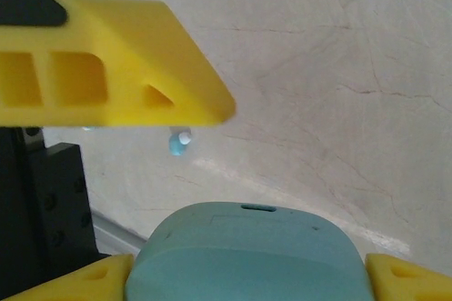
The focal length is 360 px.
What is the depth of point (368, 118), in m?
0.292
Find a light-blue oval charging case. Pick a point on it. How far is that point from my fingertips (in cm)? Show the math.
Where the fingertips would meet: at (249, 277), depth ≈ 9.3 cm
Light-blue oval charging case: at (233, 281), depth ≈ 7.8 cm
Forward = object depth − fingertip depth = 7.8 − 9.3 = -1.5 cm
Right of the fingertips ≈ -0.4 cm
Down from the fingertips ≈ -0.5 cm
Straight-line distance = √(forward² + right² + down²) = √((-1.5)² + (-0.4)² + (-0.5)²) = 1.6 cm
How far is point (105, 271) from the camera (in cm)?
8.2
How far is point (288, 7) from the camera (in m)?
0.299
